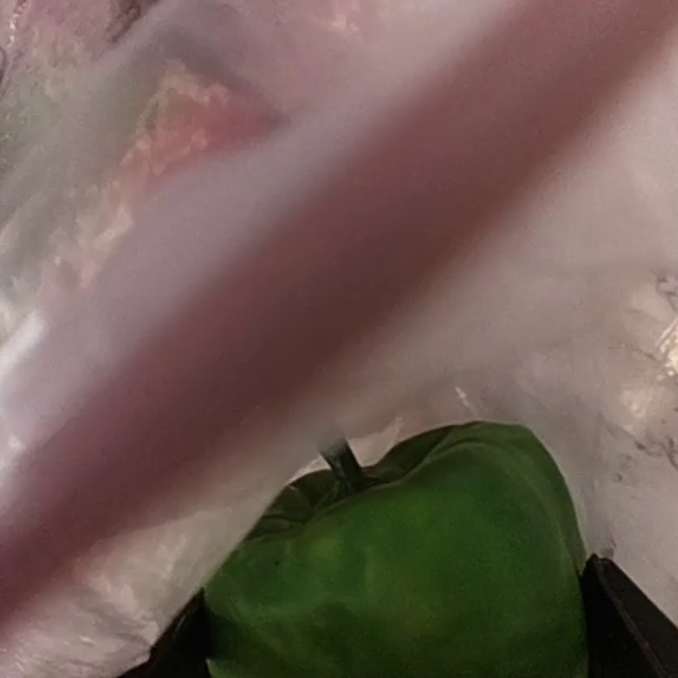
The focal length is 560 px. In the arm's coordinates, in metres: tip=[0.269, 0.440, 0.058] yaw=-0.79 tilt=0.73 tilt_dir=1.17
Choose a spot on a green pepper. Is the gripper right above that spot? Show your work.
Green pepper: pixel (411, 584)
Where the gripper would land: (402, 596)
Gap right in the picture ≈ 0.009 m
Gap up in the picture ≈ 0.009 m
Picture right, in the arm's axes = (cos(yaw), sin(yaw)) = (cos(-0.79), sin(-0.79)) = (0.704, -0.710)
Picture up, in the arm's axes = (-sin(yaw), cos(yaw)) = (0.710, 0.704)
Move = gap right · picture right + gap up · picture up = 0.009 · (0.704, -0.710) + 0.009 · (0.710, 0.704) = (0.013, 0.000) m
Target = tip + move = (0.269, 0.440) + (0.013, 0.000) = (0.282, 0.440) m
Distance to move = √(0.013² + 0.000²) = 0.013 m
Lined up (within 0.02 m)? 0.013 < 0.02, so yes
